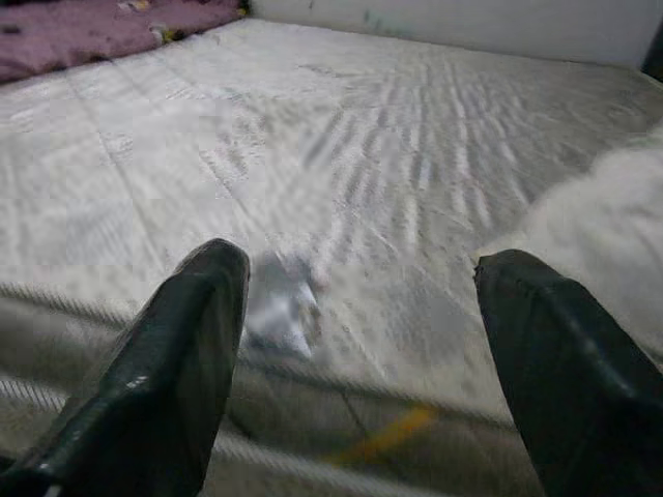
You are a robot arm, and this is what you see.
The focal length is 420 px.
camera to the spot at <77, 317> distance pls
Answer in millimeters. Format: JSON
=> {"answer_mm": 305}
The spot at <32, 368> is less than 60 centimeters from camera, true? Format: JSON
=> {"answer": true}
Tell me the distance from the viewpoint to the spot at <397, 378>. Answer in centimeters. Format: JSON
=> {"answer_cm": 28.0}
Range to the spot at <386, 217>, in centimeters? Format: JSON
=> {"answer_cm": 44.4}
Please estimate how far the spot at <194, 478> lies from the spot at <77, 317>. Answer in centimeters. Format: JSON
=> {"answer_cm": 28.7}
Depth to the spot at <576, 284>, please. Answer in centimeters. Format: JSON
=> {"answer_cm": 7.6}
